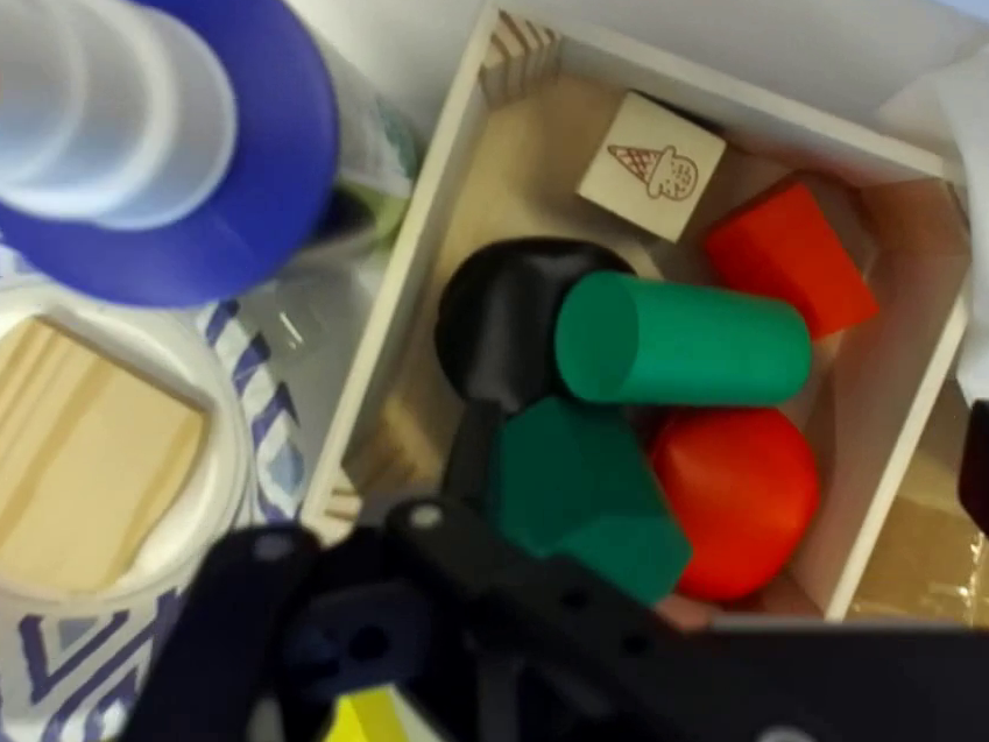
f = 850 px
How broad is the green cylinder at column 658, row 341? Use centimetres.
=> Around 2.9 cm.
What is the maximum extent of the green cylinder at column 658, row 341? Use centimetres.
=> Around 6.8 cm.
